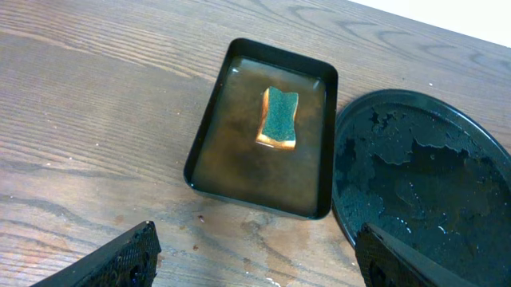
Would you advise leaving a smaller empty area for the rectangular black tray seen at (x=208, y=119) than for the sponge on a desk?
No
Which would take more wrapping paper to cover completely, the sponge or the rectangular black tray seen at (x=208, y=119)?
The rectangular black tray
